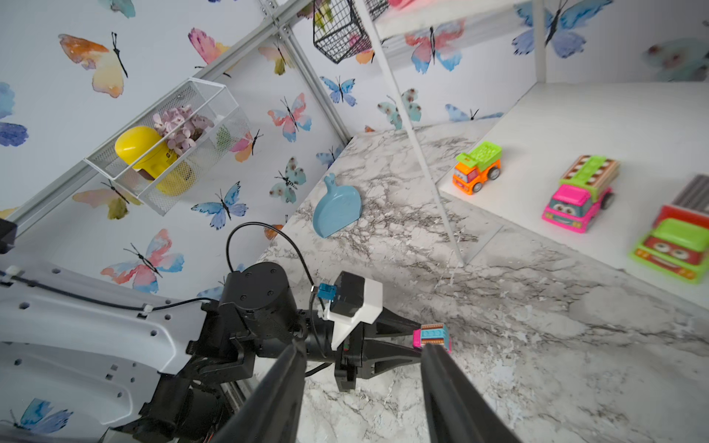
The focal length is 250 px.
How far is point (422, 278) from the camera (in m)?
0.42
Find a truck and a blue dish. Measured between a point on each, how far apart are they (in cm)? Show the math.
Truck: at (584, 194), depth ≈ 18.1 cm
Blue dish: at (338, 209), depth ≈ 66.1 cm
Offset across the image ≈ 21.5 cm
Depth offset = 66.1 - 18.1 = 48.0 cm
Total distance = √(offset across the image² + depth offset²) = √(21.5² + 48.0²) = 52.6 cm
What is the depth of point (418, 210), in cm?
52.4
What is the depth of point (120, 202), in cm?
56.3
